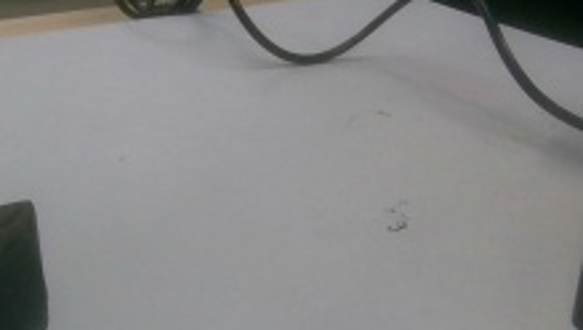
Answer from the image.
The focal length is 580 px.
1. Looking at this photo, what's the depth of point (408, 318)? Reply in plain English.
The depth is 22.3 cm.
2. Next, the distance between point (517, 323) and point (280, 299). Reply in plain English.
Close to 9.4 cm.
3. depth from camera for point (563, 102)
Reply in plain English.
Estimated at 45.4 cm.
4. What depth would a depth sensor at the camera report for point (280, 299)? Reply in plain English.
That's 22.0 cm.
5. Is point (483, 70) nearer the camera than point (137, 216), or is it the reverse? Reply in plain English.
Point (137, 216) is in front.
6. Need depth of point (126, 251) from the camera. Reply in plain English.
It's 23.0 cm away.
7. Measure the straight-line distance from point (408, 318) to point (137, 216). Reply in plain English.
Around 12.2 cm, point to point.
